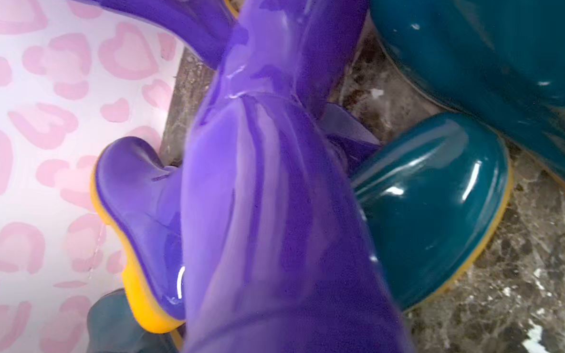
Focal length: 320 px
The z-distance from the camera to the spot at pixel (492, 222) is 6.2 in.
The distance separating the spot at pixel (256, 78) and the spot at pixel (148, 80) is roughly 14.8 in.
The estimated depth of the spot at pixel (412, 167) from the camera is 6.7 in.
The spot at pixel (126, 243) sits 14.0 in from the camera.
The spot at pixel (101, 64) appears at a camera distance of 18.5 in.
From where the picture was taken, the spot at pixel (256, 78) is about 7.5 in away.
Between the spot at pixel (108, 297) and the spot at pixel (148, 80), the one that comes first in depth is the spot at pixel (108, 297).
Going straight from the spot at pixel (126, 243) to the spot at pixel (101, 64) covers 9.8 in.
